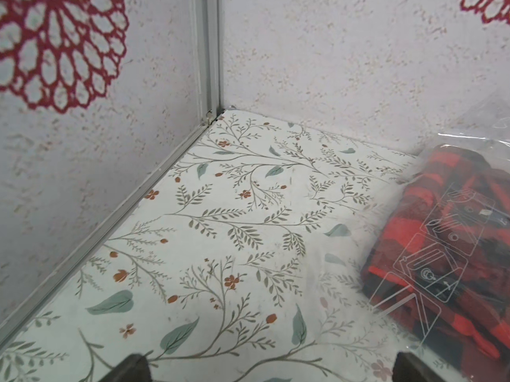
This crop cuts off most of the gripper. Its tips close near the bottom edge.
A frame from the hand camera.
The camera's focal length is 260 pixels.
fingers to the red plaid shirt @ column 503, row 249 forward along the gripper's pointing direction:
5.9 in
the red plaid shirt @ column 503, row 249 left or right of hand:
Right
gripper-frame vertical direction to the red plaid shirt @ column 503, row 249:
Down
